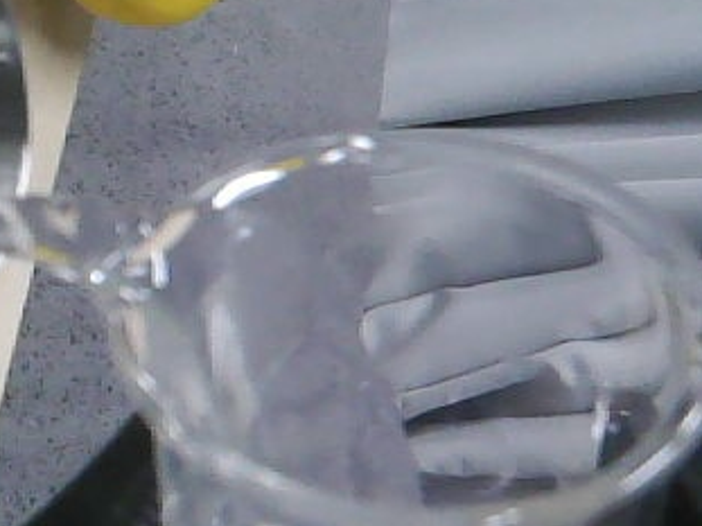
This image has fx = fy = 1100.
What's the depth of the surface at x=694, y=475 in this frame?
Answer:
94 millimetres
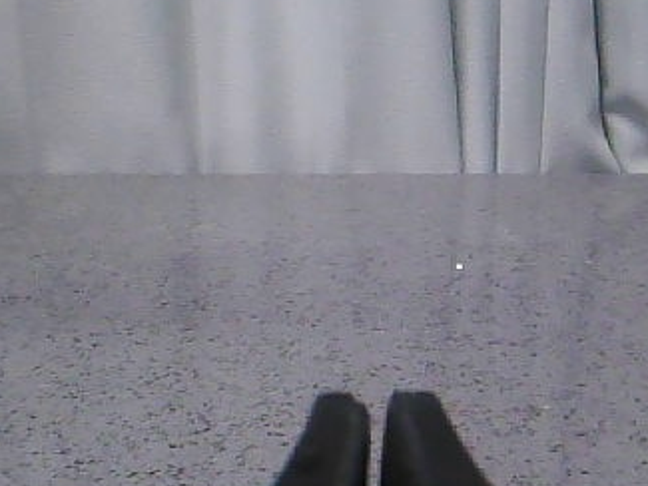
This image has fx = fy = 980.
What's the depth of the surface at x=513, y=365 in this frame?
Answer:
410 millimetres
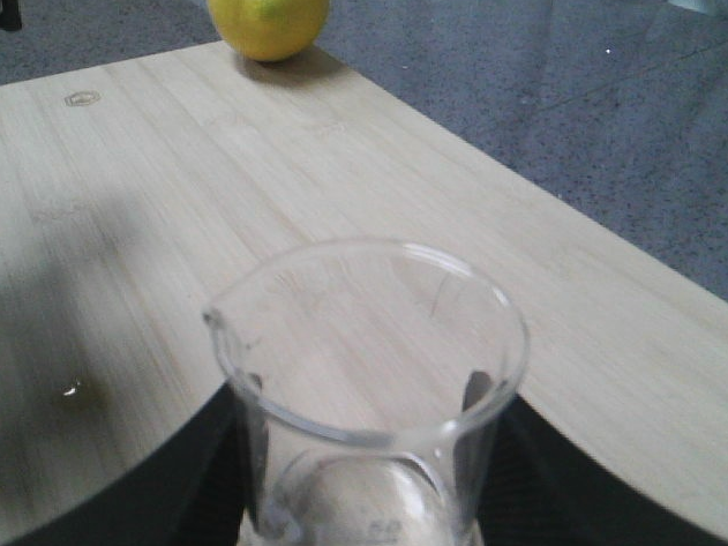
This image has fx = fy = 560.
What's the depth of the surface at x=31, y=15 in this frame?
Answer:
438 millimetres
